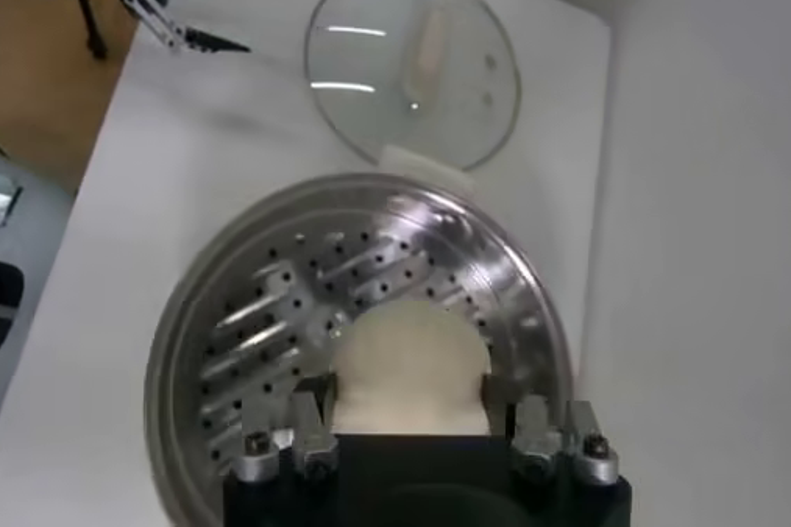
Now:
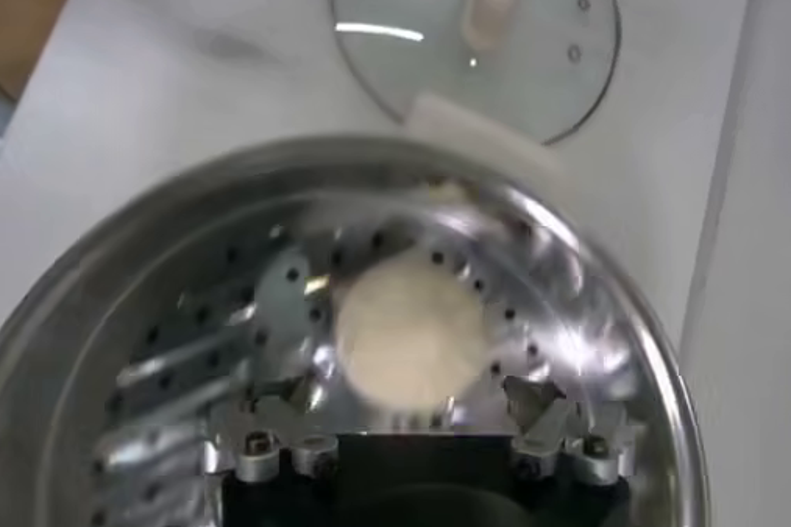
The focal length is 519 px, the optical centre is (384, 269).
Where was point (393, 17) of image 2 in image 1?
[353, 83]
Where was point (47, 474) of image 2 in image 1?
[176, 395]
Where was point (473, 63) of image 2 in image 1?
[414, 106]
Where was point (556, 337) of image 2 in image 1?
[483, 291]
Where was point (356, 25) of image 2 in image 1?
[326, 90]
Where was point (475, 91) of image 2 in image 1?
[417, 132]
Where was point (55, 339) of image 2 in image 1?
[188, 303]
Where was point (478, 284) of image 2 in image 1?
[430, 260]
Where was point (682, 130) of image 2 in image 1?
[572, 149]
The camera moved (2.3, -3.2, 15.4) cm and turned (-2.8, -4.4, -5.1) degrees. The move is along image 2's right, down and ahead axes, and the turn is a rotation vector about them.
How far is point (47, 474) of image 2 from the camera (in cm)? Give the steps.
Same point in image 1: (176, 395)
Lens distortion: small
Without the rotation = (176, 395) rotated by (2.8, 4.4, 5.1) degrees = (214, 349)
Shift in x = 214 - 47 = 167 px
Pixels from centre = 214 - 384 = -170 px
Depth = (focal length * move right - pixels from centre * move ahead) / shift = (519 * 2.3 - (-170) * 15.4) / 167 = (1193.7 - (-2618)) / 167 = 3811.7 / 167 = 22.8 cm
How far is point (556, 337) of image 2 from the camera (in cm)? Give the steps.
Same point in image 1: (483, 291)
Lens distortion: small
Without the rotation = (483, 291) rotated by (2.8, 4.4, 5.1) degrees = (524, 276)
Shift in y = 276 - 337 = -61 px
Pixels from centre = 276 - 269 = 7 px
Depth = (focal length * move down - pixels from centre * move ahead) / shift = (519 * (-3.2) - 7 * 15.4) / (-61) = (-1660.8 - 107.8) / (-61) = -1768.6 / (-61) = 29.0 cm
